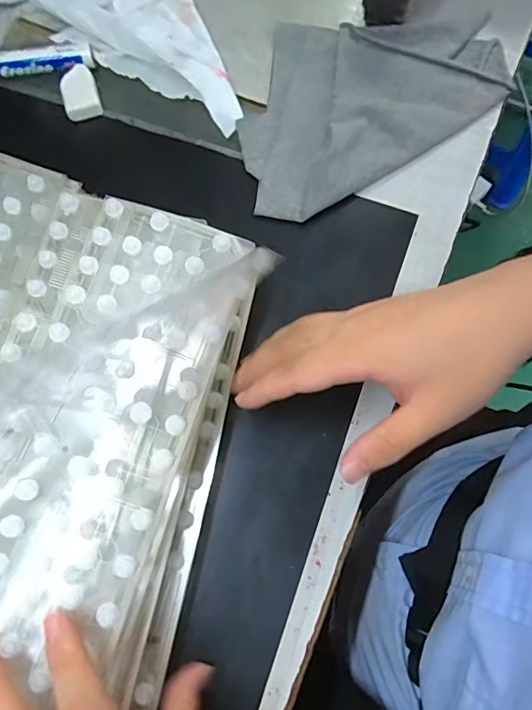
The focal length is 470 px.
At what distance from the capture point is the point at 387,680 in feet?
1.119

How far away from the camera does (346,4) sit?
1.331ft

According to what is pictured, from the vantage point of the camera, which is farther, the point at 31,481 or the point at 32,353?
the point at 32,353

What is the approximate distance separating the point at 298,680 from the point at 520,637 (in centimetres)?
12.8

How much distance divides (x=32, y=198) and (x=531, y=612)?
372 mm

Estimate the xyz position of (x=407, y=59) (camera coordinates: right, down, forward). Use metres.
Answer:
(0.107, -0.221, 0.388)

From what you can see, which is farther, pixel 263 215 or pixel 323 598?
pixel 263 215

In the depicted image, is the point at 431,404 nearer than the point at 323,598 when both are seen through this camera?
Yes

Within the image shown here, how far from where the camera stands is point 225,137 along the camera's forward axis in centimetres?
37.3

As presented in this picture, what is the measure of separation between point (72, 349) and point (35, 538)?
0.325ft

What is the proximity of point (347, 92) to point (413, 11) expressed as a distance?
96 millimetres

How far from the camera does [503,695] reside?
0.690 ft

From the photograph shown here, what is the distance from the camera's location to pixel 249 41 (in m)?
0.408

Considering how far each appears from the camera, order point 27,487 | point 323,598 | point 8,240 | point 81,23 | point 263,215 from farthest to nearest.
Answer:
point 81,23, point 263,215, point 8,240, point 323,598, point 27,487

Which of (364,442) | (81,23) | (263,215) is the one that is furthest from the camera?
(81,23)

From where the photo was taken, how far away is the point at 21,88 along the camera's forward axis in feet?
1.257

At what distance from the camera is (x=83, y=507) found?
233mm

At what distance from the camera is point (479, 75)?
0.383 m

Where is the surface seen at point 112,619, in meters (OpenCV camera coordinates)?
(-0.075, 0.129, 0.217)

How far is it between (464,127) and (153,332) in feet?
0.936

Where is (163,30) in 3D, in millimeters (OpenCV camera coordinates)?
(-81, -250, 397)

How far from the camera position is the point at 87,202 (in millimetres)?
290

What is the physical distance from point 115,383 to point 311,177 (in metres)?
0.206
